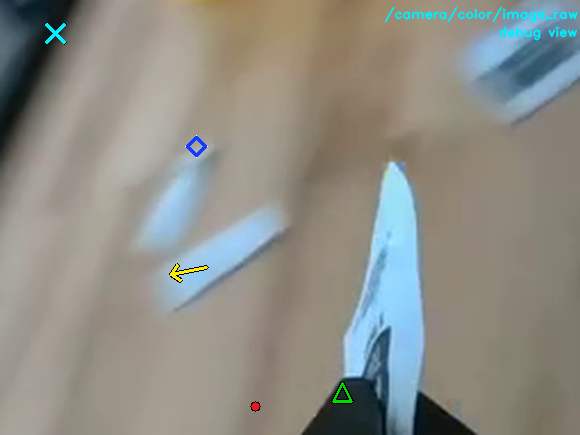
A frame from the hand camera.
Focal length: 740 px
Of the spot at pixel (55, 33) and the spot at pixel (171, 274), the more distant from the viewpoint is the spot at pixel (55, 33).
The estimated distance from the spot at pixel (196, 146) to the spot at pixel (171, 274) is 0.077 meters.
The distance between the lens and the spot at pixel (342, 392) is 0.101 meters.
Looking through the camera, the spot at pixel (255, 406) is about 0.278 meters away.
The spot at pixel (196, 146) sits 0.387 meters from the camera.
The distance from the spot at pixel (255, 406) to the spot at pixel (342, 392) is 0.185 meters.
